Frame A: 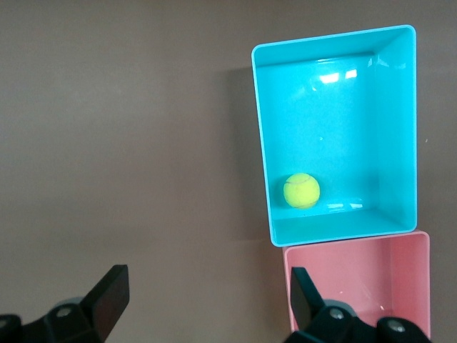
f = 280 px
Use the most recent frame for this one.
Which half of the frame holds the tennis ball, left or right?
Right

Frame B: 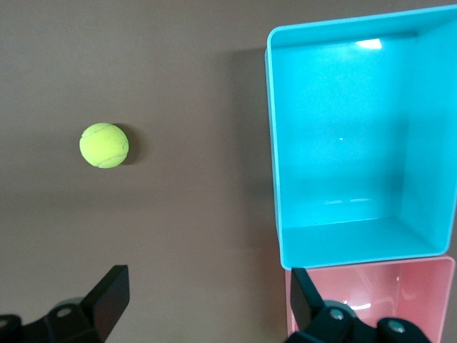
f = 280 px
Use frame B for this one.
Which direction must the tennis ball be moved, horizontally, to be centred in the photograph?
Right

